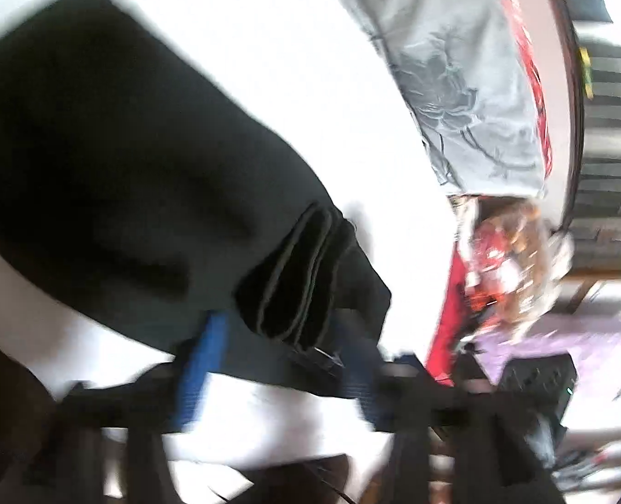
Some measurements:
3D distance between the white quilted bed located at (273, 80) and the grey floral pillow located at (466, 66): 31.3 centimetres.
Euclidean the spot at pixel (287, 57)–the black pants located at (108, 163): 18.0 centimetres.
the black pants located at (108, 163) camera distance: 10.9 centimetres.
greater camera distance (the white quilted bed located at (273, 80), the grey floral pillow located at (466, 66)): The grey floral pillow.
the spot at pixel (93, 405) to the spot at pixel (233, 300) straight line: 12.5 centimetres.
camera-to-spot at pixel (93, 405) distance: 5.2 centimetres.
greater camera distance (the spot at pixel (81, 209), the spot at pixel (233, 300)): The spot at pixel (233, 300).
camera depth of the spot at pixel (44, 252): 9.1 centimetres.
